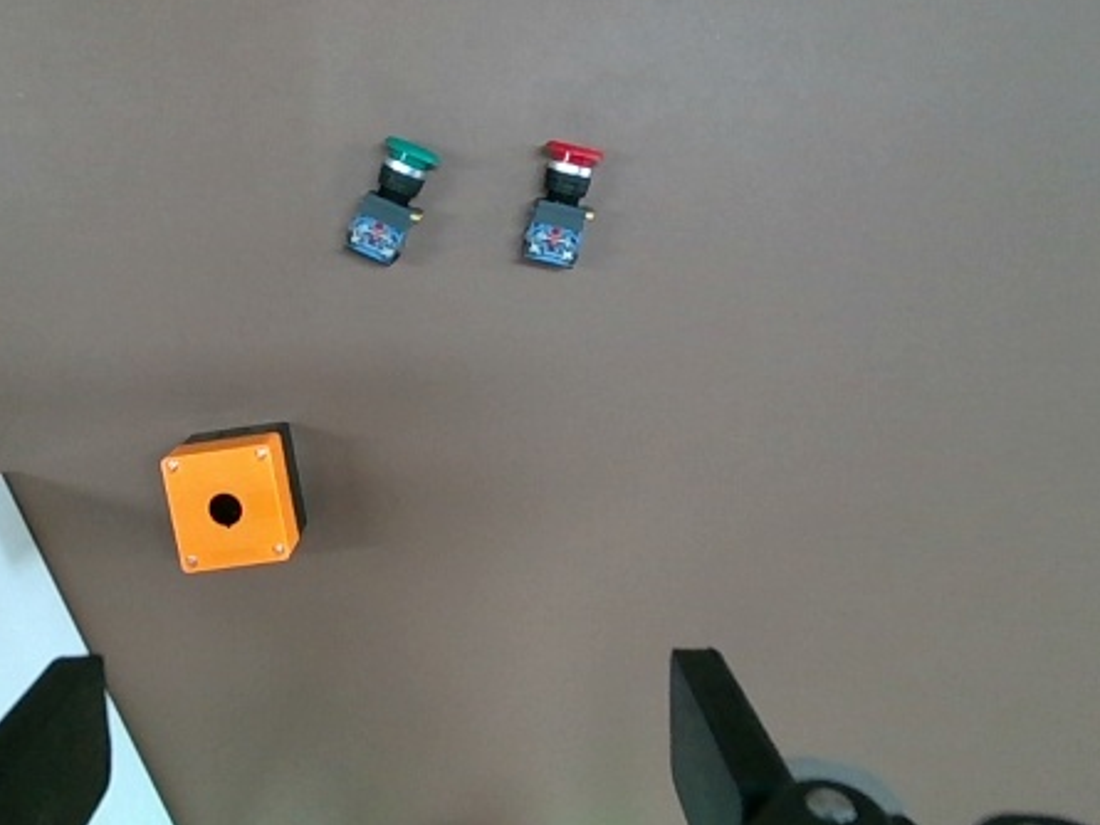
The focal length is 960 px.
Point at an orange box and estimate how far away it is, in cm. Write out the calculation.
Position in the image: (236, 502)
Opposite edges: (169, 508), (299, 489)
Apparent span = sqrt((299 - 169)**2 + (508 - 489)**2) = 131 px
Real span ~ 8.4 cm
Depth = focal length * real span / apparent span = 960 * 8.4 / 131 = 61.6 cm
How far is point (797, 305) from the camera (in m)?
0.645
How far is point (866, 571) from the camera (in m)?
0.670
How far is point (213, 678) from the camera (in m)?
0.700
